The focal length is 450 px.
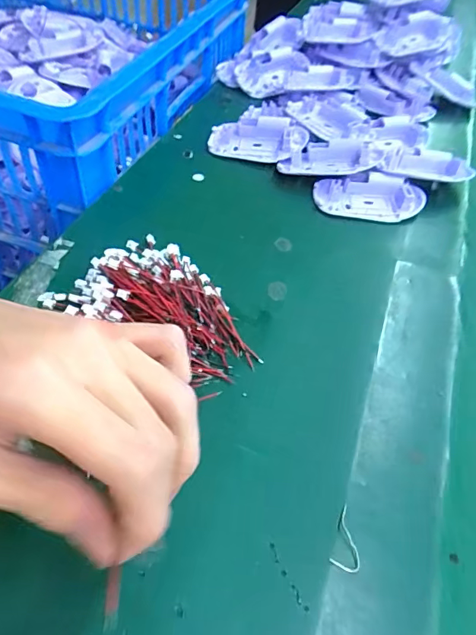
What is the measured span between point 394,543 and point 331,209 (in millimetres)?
264

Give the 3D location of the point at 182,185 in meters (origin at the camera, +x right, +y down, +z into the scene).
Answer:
(-0.051, -0.121, 0.410)

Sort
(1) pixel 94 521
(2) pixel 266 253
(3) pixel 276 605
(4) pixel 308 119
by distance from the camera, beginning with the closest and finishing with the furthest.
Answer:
(1) pixel 94 521, (3) pixel 276 605, (2) pixel 266 253, (4) pixel 308 119

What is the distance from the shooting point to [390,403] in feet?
0.891

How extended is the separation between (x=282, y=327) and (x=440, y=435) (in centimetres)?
11.7

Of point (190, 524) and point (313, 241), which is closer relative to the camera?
point (190, 524)

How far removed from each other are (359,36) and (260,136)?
22.4 centimetres

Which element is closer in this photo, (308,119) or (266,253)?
(266,253)

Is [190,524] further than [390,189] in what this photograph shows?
No

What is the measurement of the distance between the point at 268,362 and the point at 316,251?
0.115m

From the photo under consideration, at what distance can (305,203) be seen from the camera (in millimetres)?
395

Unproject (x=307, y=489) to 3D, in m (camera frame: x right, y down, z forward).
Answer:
(0.037, 0.090, 0.236)

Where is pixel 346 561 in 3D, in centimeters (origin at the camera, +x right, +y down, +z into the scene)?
(5.2, 11.7, 21.3)

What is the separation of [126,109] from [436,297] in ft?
1.012

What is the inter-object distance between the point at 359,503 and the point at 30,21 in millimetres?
633

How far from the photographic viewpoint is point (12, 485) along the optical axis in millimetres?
153

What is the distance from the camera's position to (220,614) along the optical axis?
19.8cm

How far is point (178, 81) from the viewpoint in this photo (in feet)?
1.801

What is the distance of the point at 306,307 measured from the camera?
1.057 feet

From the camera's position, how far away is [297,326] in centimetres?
31.0

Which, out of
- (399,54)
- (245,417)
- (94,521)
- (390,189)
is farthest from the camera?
(399,54)

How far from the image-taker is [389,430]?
0.261 metres

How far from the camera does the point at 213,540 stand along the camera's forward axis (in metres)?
0.216
